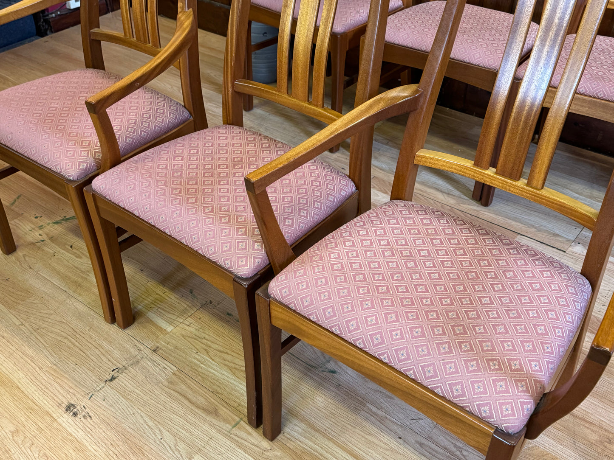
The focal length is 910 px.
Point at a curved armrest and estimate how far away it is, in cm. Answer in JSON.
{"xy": [309, 152], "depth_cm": 171.9}
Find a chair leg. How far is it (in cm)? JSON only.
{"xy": [270, 370], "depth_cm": 182.9}
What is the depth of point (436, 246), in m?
1.762
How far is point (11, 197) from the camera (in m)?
2.729
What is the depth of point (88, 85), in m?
2.301
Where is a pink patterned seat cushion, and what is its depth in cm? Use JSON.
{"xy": [442, 304], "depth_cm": 164.8}
